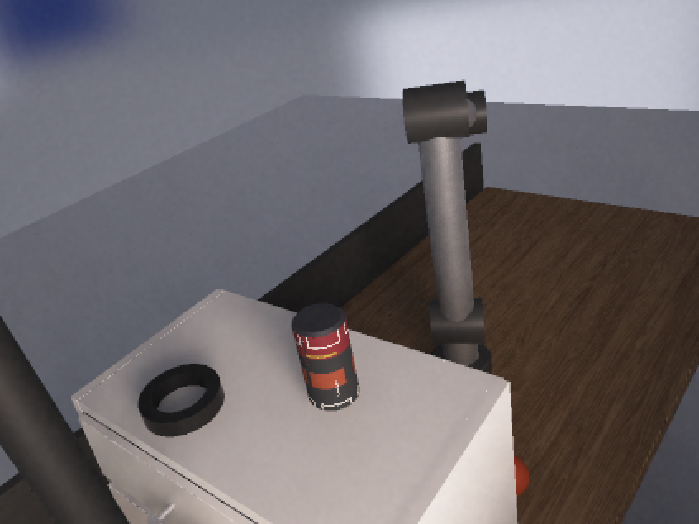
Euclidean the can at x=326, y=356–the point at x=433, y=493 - 18.4 cm
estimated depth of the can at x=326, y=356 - 73.2 cm
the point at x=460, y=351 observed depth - 118.1 cm
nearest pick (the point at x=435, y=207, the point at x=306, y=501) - the point at x=306, y=501
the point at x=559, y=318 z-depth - 133.9 cm
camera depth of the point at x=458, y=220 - 102.8 cm
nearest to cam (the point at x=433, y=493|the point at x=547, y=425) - the point at x=433, y=493
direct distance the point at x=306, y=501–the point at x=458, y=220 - 53.3 cm
